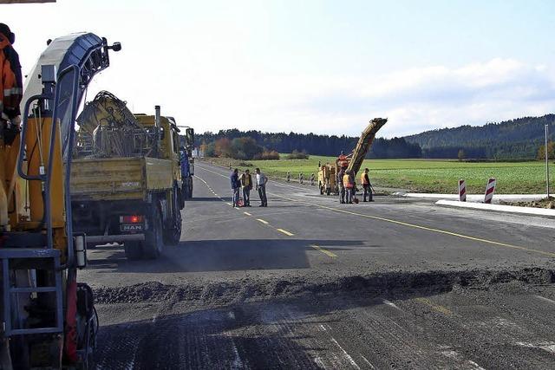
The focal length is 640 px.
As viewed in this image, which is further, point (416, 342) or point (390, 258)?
point (390, 258)

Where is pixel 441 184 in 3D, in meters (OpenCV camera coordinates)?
(13.39, -0.07, 51.91)

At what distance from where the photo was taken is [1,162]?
4.39 meters

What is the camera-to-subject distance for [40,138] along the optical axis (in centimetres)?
438

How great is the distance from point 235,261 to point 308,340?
6.05 meters

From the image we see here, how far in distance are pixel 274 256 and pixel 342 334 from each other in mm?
6217

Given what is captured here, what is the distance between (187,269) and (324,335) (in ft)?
17.8

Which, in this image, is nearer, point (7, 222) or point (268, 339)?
point (7, 222)

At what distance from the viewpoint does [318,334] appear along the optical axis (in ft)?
21.9

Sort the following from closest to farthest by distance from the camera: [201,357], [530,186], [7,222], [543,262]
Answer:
[7,222]
[201,357]
[543,262]
[530,186]

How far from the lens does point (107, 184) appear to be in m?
11.9

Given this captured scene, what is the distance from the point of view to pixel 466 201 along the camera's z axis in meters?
29.7

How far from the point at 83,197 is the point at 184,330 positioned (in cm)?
571

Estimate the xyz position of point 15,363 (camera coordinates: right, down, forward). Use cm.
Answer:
(-178, 121, 433)

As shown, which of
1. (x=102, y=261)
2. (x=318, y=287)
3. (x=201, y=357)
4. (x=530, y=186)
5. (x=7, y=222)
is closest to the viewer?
(x=7, y=222)

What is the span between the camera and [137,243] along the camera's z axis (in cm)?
1289

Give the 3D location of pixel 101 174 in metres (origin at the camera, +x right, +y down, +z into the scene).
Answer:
(-3.30, -0.20, 11.99)

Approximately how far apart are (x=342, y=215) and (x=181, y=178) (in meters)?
7.06

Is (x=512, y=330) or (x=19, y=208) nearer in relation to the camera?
(x=19, y=208)

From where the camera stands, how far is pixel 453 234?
1619cm

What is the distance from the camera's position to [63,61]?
686cm

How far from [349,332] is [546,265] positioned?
18.0 feet

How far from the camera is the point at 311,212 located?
26.1 meters
